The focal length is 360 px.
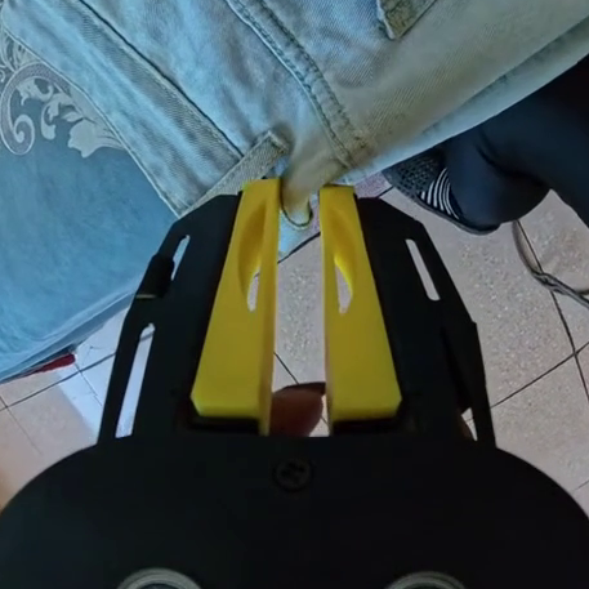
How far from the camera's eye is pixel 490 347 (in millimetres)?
929

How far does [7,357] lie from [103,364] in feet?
3.346

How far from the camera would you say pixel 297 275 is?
96.2cm

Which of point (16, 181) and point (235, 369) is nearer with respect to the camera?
point (235, 369)

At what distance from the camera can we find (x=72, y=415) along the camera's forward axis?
1.516 m

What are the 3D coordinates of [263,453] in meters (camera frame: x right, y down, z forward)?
(-0.005, 0.026, 0.058)

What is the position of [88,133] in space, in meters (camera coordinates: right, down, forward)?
(-0.173, -0.124, 0.250)

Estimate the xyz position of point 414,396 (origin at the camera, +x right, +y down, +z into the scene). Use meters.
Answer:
(0.023, 0.021, 0.070)

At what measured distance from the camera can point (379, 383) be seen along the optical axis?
0.073 m

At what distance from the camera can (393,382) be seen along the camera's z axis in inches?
2.88

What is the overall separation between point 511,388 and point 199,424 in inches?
44.68

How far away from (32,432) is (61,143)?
208.2 centimetres

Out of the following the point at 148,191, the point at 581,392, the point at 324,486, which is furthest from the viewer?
the point at 581,392

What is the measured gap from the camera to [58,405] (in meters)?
1.523

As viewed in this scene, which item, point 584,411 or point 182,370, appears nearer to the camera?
point 182,370

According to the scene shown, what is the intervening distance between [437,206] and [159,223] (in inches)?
24.64

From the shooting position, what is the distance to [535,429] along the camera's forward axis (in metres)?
0.993

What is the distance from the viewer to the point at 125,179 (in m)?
0.259

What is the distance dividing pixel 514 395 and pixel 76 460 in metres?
1.176

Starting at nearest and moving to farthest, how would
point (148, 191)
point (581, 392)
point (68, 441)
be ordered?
1. point (148, 191)
2. point (581, 392)
3. point (68, 441)

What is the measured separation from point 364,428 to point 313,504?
0.86 inches

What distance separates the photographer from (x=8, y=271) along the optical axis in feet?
1.036

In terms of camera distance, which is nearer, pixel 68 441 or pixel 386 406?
pixel 386 406
